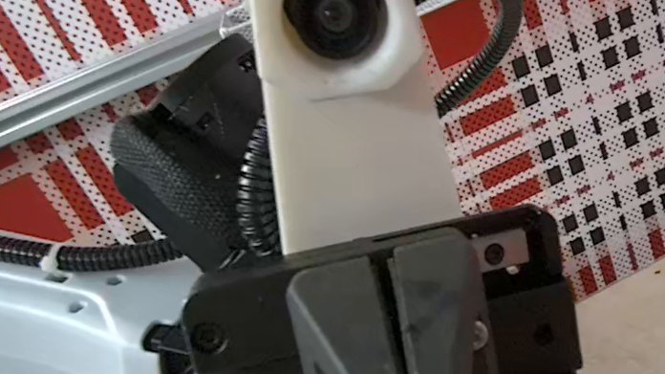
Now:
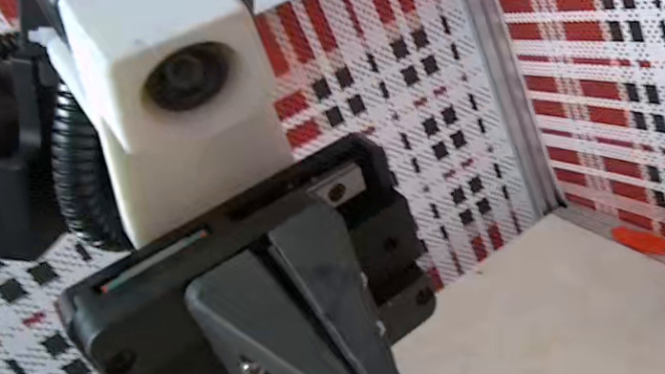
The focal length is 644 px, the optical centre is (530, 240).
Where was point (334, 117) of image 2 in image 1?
[529, 96]
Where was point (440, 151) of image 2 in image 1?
[630, 138]
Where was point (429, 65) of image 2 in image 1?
[631, 47]
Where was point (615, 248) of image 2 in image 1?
out of view
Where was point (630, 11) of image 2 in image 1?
out of view
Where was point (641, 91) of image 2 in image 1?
out of view
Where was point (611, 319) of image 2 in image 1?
out of view
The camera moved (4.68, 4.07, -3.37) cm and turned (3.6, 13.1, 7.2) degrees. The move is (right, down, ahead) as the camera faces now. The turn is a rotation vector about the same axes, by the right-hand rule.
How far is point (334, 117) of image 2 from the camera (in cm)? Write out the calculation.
In image 1: (529, 96)
Lens distortion: small, but non-square pixels can throw off triangulation
Estimated depth ≈ 78.8 cm
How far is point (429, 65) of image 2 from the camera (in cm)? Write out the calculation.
In image 1: (631, 47)
Lens distortion: small, but non-square pixels can throw off triangulation
Estimated depth ≈ 84.0 cm
